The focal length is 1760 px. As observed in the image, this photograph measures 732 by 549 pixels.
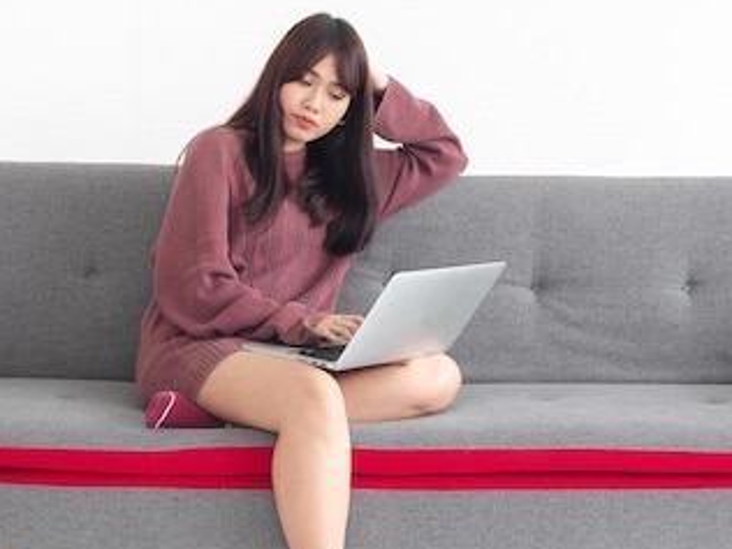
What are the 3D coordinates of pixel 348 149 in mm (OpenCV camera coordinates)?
(-32, -232, 3283)

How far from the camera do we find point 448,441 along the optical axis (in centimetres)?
287

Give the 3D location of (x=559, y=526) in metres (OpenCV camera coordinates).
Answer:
(0.31, 0.41, 2.86)

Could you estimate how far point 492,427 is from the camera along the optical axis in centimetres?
288

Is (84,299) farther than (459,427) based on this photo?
Yes

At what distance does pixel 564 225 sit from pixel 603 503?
774 mm

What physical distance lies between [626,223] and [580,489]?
30.5 inches

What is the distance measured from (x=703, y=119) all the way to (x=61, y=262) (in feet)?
5.13

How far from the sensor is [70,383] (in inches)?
133

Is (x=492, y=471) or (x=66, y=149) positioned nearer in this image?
(x=492, y=471)

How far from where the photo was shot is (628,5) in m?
4.10

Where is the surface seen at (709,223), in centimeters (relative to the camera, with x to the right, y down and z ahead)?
(68, -10, 347)

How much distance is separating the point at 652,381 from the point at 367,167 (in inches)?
27.6

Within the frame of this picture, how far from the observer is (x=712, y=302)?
135 inches

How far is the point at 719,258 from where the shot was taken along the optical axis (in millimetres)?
3445

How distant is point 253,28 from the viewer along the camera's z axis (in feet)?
13.5

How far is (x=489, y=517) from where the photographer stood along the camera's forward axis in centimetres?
286

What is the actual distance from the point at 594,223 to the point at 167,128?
1143 millimetres

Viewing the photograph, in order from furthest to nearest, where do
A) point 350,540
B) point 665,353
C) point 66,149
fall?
point 66,149, point 665,353, point 350,540

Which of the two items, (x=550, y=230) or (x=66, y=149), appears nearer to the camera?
(x=550, y=230)

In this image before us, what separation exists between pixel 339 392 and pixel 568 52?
5.02ft

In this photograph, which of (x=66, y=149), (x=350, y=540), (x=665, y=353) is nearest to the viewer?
(x=350, y=540)

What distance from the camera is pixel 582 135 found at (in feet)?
13.5
